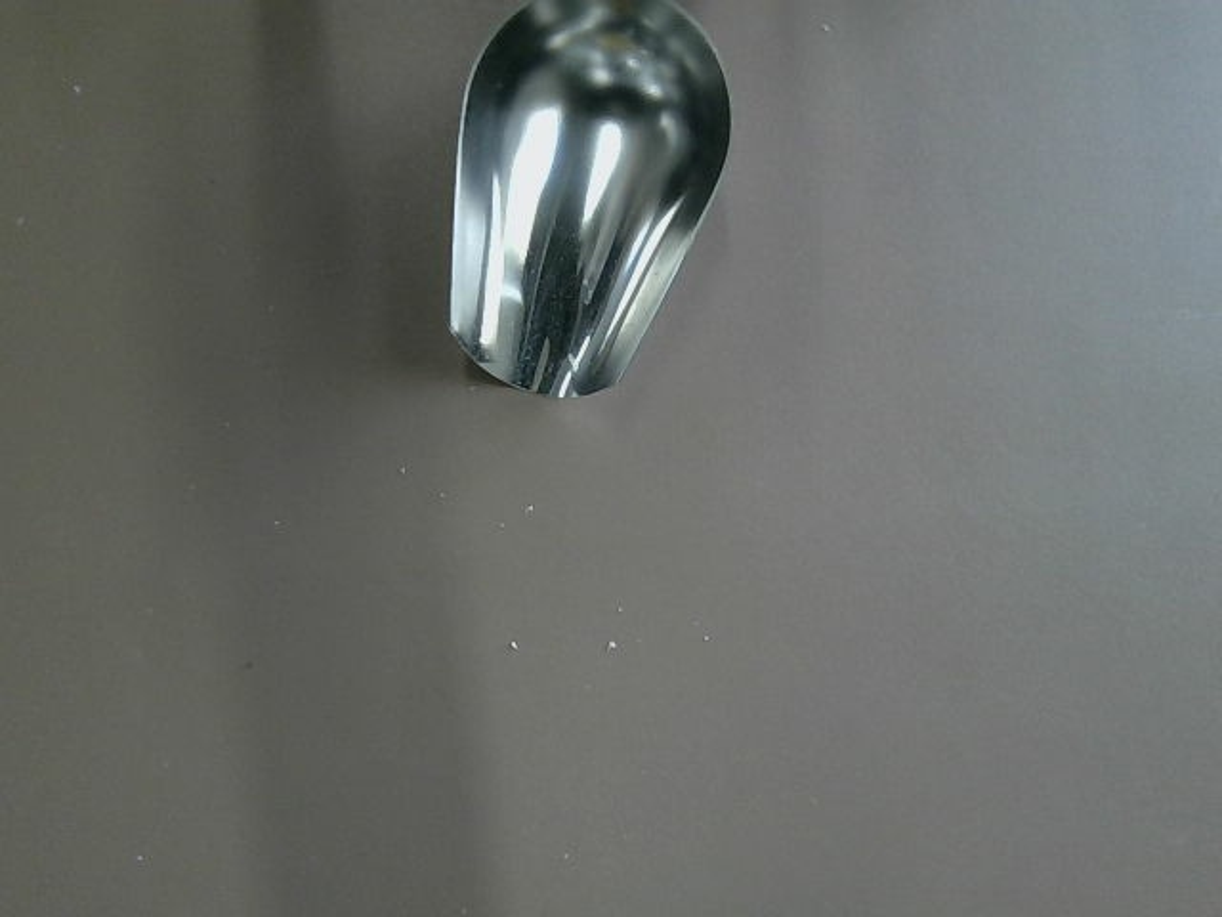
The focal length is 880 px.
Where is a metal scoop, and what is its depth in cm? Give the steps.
Location: (596, 115)
Opposite edges: (456, 187), (708, 205)
Size in pixels = √((708 - 456)² + (205 - 187)²) = 253 px
True size ≈ 9.2 cm
Distance from the camera = focal length · true size / size in pixels = 880 · 9.2 / 253 = 32.0 cm
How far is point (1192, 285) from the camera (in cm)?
36.0
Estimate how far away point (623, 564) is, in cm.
35.6
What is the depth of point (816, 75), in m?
0.356
